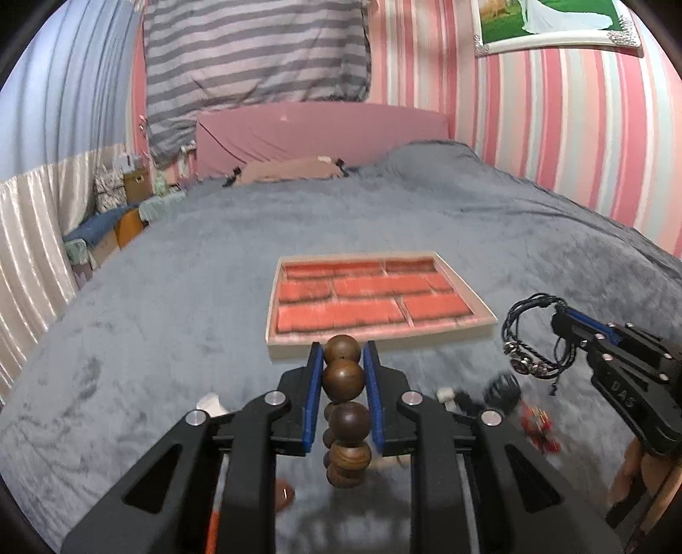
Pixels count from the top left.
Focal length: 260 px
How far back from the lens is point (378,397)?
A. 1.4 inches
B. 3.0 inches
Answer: B
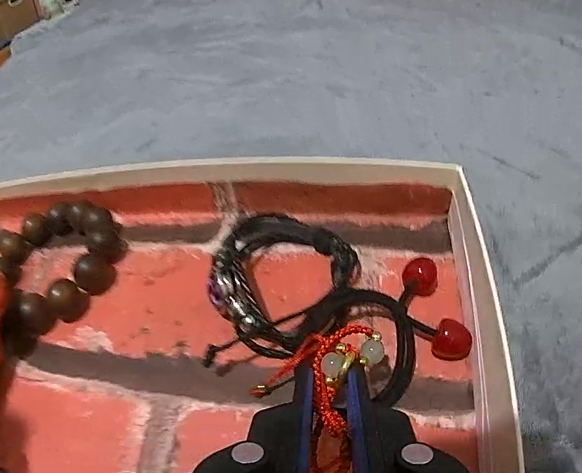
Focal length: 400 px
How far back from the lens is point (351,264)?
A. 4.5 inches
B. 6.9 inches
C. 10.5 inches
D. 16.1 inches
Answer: B
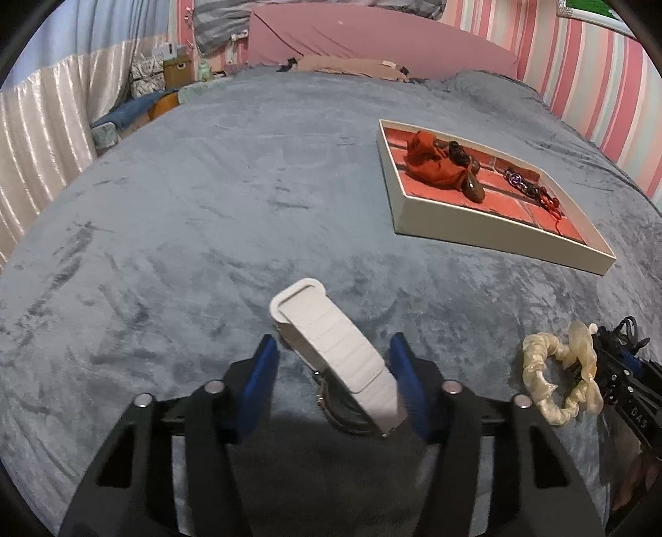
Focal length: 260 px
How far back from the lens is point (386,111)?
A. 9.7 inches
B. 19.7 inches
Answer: B
